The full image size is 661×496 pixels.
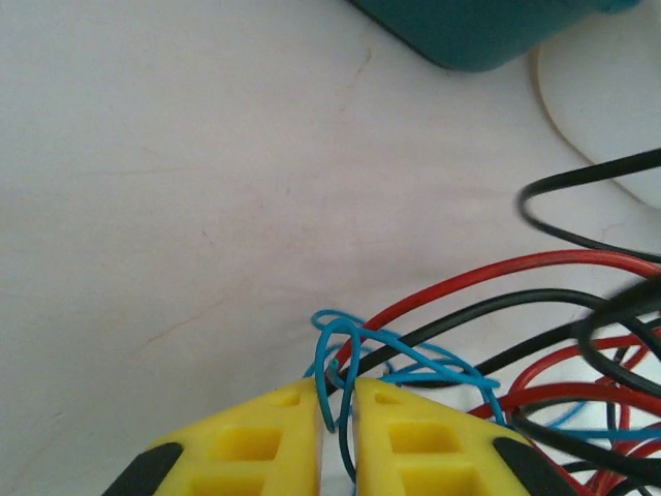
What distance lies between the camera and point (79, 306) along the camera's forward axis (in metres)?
0.103

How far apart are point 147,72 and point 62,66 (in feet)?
0.071

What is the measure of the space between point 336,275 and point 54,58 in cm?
10.3

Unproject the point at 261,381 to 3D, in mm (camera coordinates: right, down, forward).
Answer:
(-21, 40, 120)

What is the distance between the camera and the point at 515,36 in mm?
151

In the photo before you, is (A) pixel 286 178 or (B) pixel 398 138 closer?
(A) pixel 286 178

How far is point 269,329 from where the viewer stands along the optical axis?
12.4cm

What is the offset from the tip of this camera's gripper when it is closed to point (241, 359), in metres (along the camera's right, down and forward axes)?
(-0.028, -0.002, 0.025)

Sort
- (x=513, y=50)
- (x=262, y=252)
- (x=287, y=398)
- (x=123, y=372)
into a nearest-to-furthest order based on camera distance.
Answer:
(x=287, y=398)
(x=123, y=372)
(x=262, y=252)
(x=513, y=50)

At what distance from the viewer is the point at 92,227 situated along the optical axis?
0.352ft

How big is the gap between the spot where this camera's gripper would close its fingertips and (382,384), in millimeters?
14

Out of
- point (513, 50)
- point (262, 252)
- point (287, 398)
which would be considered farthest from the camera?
point (513, 50)

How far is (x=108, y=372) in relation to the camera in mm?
103

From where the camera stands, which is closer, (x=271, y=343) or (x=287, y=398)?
(x=287, y=398)

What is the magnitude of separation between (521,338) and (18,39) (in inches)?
7.97

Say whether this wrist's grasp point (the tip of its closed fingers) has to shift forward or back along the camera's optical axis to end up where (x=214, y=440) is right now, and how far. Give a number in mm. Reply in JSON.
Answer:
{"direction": "back", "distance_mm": 29}

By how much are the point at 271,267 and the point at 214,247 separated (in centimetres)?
1.9

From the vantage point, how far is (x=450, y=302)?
16.0cm

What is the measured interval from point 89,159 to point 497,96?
0.589 feet

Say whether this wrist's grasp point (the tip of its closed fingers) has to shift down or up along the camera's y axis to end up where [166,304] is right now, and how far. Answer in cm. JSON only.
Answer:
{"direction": "up", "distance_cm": 1.9}

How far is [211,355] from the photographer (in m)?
0.115

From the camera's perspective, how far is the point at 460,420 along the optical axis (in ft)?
0.229

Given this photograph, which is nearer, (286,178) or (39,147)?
(39,147)

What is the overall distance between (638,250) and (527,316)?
111mm

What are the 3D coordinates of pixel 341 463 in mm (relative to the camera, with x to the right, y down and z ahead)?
(3, 68, 127)

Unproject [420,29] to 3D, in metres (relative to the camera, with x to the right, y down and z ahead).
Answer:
(0.036, -0.086, 0.160)

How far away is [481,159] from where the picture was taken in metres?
0.184
